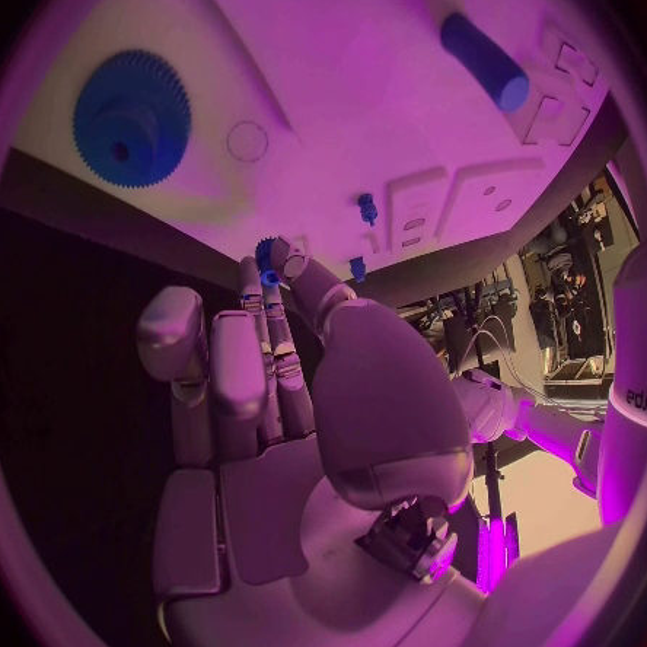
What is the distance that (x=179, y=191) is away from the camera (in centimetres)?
9.8

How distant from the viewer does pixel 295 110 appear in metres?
0.07

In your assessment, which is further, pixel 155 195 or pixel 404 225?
pixel 404 225

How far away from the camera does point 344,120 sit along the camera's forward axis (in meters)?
0.09

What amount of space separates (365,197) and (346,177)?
2.7cm

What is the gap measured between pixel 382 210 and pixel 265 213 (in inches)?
4.22

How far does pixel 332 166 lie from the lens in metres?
0.12

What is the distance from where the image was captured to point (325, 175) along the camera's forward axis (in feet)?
0.41

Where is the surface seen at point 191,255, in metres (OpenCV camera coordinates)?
(-0.136, -0.056, 0.171)

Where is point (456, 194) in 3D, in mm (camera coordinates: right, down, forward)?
(124, -96, 143)

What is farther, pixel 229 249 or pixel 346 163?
pixel 229 249

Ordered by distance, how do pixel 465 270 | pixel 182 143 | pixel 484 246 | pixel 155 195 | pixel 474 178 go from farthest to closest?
1. pixel 465 270
2. pixel 484 246
3. pixel 474 178
4. pixel 155 195
5. pixel 182 143

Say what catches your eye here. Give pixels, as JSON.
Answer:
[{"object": "small blue gear", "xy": [265, 249]}, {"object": "blue cylinder", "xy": [484, 60]}, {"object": "large blue gear", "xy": [133, 118]}]

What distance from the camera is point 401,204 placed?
0.15m

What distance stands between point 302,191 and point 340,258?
12.3cm

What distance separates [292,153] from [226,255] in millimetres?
118

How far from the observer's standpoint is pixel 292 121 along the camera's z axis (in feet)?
0.26

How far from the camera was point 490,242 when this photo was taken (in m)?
0.28
